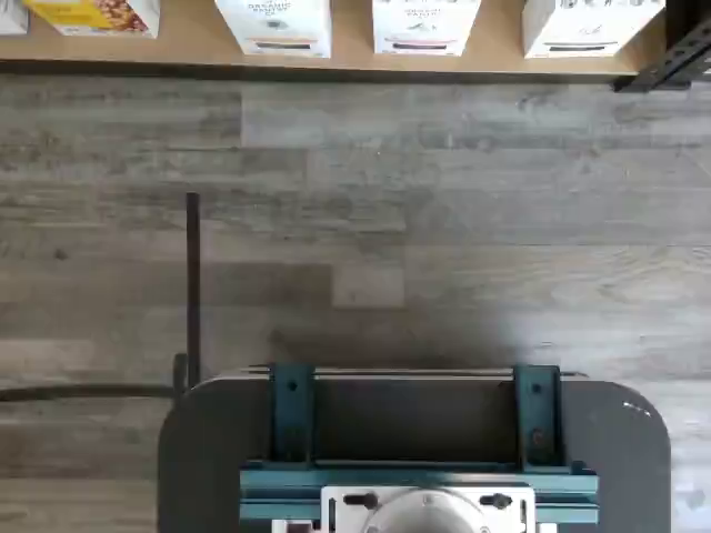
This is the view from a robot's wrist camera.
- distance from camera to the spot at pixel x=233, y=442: 650mm
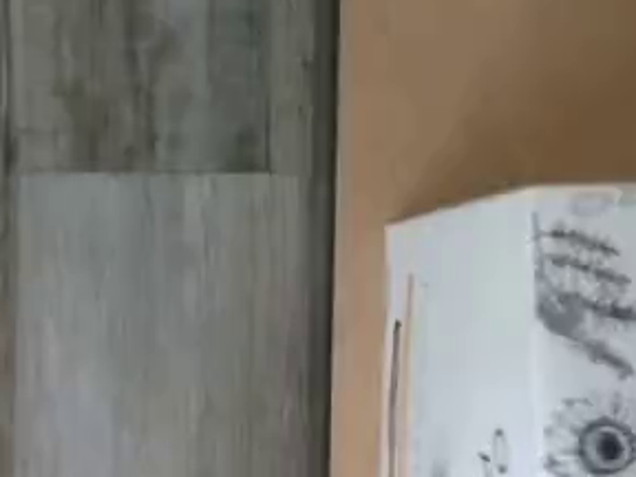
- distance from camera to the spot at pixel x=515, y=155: 367mm
